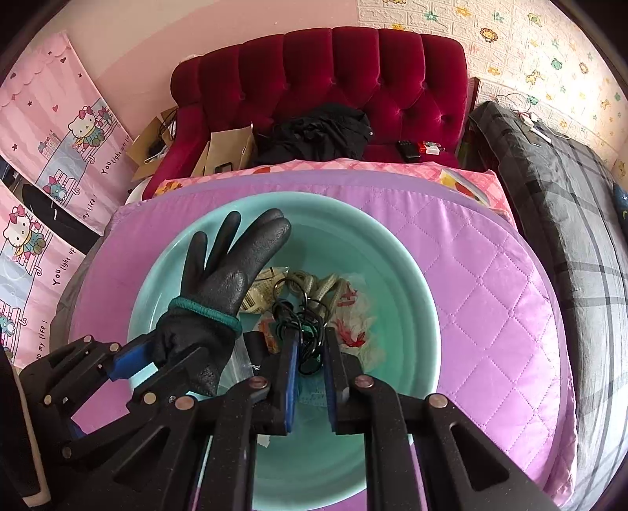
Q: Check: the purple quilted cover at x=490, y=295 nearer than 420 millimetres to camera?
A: Yes
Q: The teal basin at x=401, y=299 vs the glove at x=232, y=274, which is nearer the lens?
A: glove
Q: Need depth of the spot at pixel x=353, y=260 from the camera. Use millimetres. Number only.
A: 207
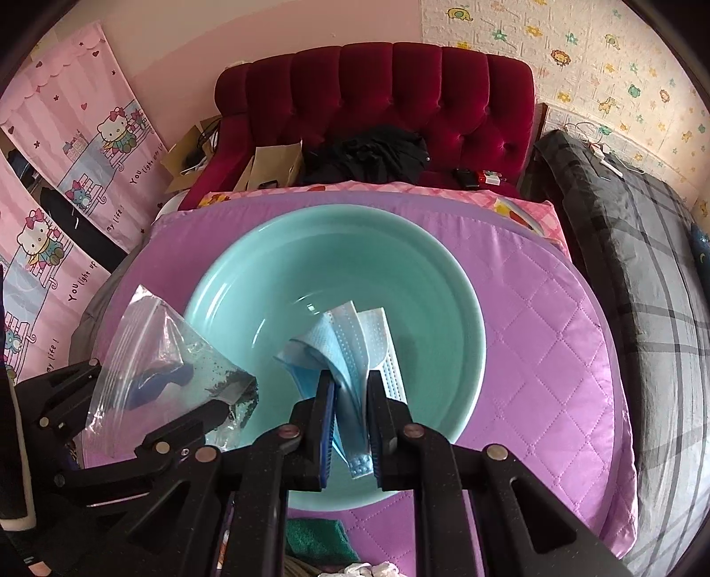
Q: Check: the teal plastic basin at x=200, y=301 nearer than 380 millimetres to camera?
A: Yes
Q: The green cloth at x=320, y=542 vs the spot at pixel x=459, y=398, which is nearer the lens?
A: spot at pixel x=459, y=398
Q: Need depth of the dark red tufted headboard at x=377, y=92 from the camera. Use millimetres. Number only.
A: 726
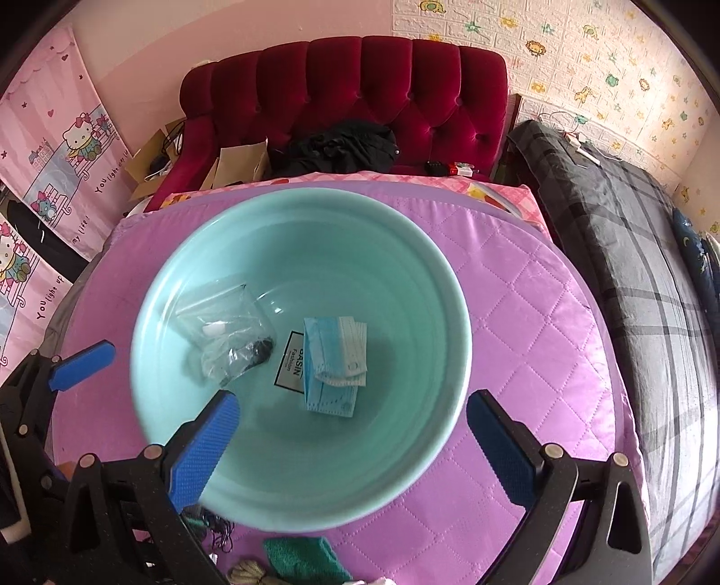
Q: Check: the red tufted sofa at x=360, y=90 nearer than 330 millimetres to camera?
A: No
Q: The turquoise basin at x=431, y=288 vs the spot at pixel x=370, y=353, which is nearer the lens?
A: turquoise basin at x=431, y=288
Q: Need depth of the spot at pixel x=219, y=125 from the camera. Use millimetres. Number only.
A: 783
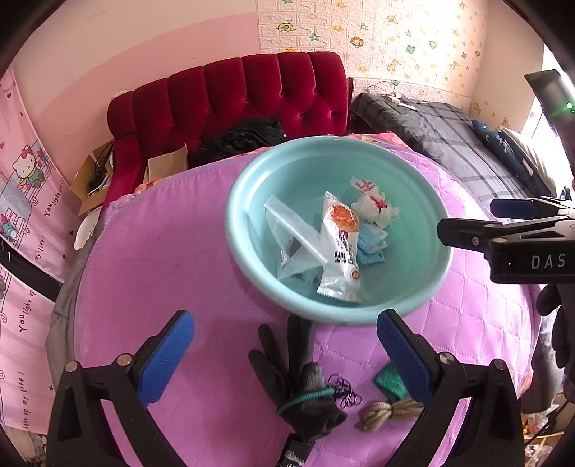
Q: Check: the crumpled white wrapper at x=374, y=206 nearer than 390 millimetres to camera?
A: Yes
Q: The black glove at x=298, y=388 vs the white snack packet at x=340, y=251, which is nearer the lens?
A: black glove
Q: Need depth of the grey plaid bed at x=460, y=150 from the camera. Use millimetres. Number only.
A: 842
